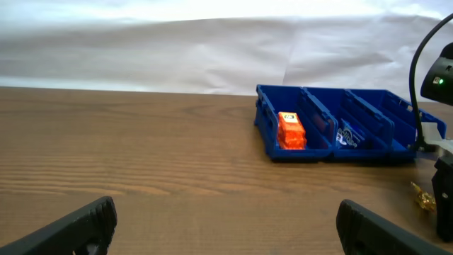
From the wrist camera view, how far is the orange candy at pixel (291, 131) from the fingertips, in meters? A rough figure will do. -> roughly 0.33 meters
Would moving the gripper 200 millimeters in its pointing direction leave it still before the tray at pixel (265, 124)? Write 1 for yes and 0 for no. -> 1
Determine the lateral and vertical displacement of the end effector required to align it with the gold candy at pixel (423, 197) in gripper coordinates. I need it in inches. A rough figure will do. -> 11 inches to the right, 6 inches down
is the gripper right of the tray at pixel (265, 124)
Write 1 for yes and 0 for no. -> 0
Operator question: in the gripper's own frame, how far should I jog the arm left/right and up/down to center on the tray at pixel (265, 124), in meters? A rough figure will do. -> 0.06 meters to the right, 0.11 meters down
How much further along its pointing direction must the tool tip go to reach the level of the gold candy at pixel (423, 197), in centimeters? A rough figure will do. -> roughly 20 centimeters
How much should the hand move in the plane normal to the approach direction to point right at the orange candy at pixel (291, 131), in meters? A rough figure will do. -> 0.11 meters to the right, 0.11 meters down
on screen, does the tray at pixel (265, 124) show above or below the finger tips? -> above
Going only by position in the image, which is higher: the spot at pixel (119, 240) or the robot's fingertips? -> the robot's fingertips
